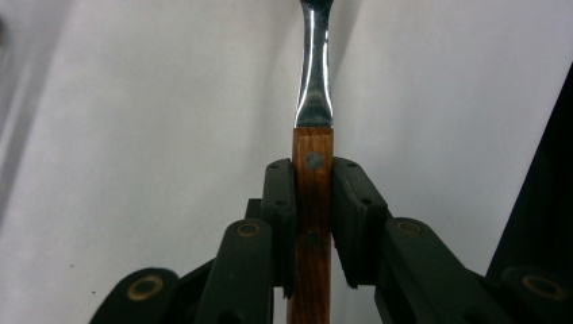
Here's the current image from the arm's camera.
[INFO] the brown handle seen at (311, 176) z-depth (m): 0.09
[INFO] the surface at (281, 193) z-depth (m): 0.08
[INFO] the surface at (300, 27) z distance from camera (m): 0.13
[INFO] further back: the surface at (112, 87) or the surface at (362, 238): surface at (112, 87)
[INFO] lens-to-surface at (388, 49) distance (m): 0.12
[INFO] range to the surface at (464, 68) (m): 0.12
